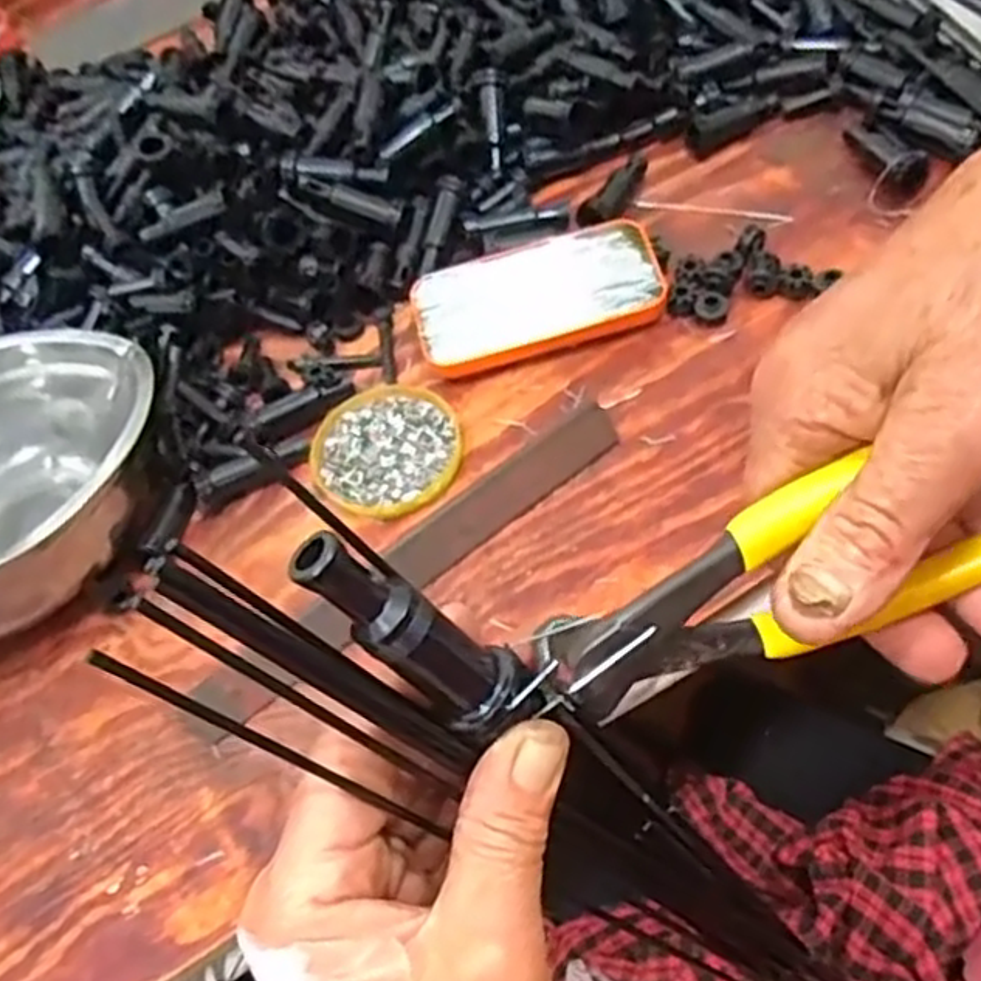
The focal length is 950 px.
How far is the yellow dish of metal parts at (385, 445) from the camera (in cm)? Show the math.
Opposite edges: (309, 451), (463, 451)
True span ~ 8.7 cm
Span in pixels = 463 - 309 = 154 px
Depth = focal length * true span / span in pixels = 950 * 8.7 / 154 = 53.7 cm
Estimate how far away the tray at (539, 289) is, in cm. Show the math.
Opposite edges: (418, 336), (661, 265)
True span ~ 15.0 cm
Span in pixels = sqrt((661 - 418)**2 + (336 - 265)**2) = 253 px
Depth = focal length * true span / span in pixels = 950 * 15.0 / 253 = 56.3 cm
